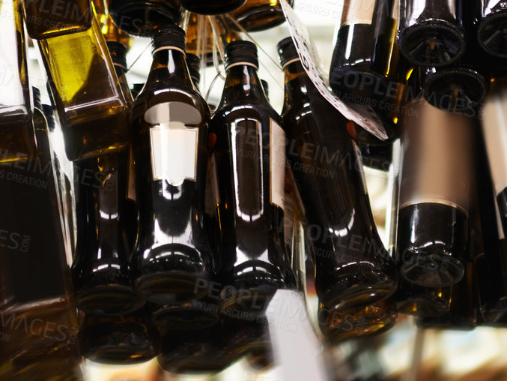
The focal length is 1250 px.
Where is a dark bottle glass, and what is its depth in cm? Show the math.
Position in the image: (171, 190)
Endpoints: (166, 28), (177, 327)
Size in pixels = √((177 − 166)² + (327 − 28)²) = 299 px
Actual size ≈ 22.9 cm
Depth = focal length × actual size / size in pixels = 1250 × 22.9 / 299 = 95.7 cm
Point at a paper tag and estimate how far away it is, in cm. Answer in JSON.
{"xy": [319, 73], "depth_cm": 104.8}
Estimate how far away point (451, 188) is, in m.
0.982
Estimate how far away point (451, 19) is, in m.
0.960
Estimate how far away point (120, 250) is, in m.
0.955
